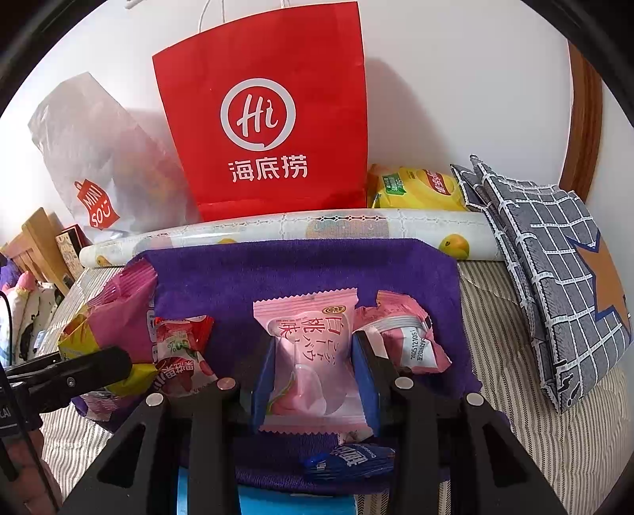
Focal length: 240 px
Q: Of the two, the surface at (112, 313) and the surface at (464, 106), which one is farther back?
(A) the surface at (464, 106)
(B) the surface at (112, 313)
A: A
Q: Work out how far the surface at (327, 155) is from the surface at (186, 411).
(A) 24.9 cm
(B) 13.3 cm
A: A
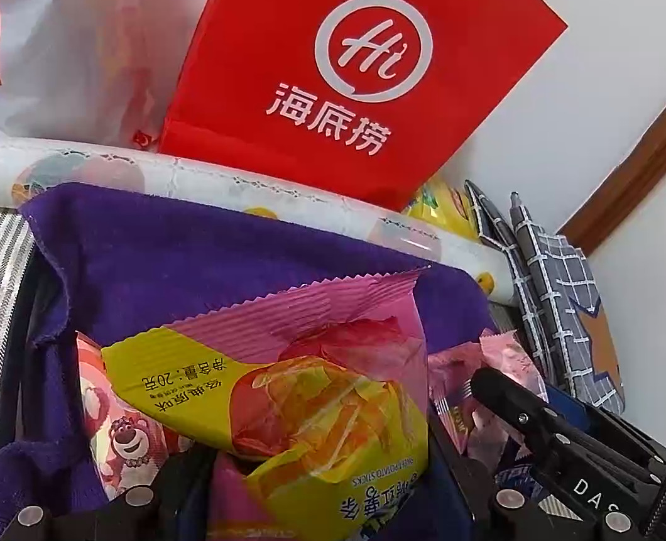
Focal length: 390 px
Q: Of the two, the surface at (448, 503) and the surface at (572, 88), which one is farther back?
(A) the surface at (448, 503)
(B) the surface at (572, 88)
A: B
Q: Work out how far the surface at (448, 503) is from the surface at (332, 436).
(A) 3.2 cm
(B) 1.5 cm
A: A
